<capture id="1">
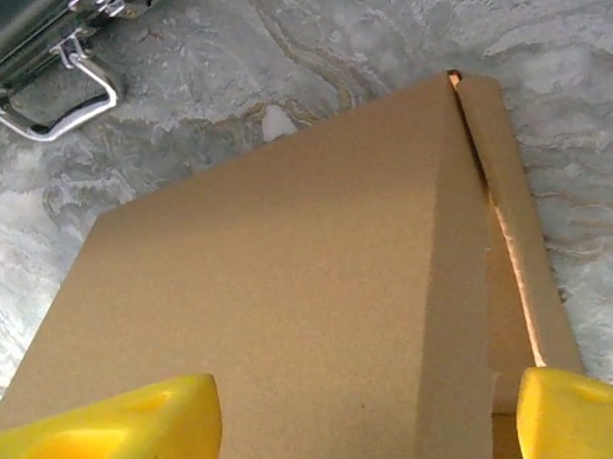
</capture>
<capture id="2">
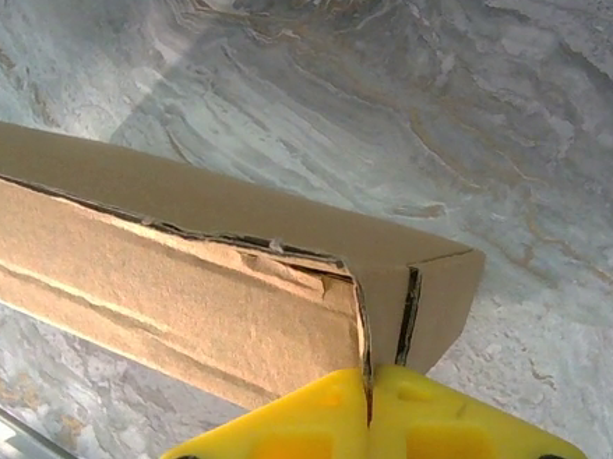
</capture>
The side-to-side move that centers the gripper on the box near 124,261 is 0.050m left.
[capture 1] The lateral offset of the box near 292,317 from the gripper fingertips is 0.022m left.
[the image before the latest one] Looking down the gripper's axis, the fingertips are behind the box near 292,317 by 0.059m.
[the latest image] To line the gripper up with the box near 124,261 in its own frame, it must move 0.012m up.
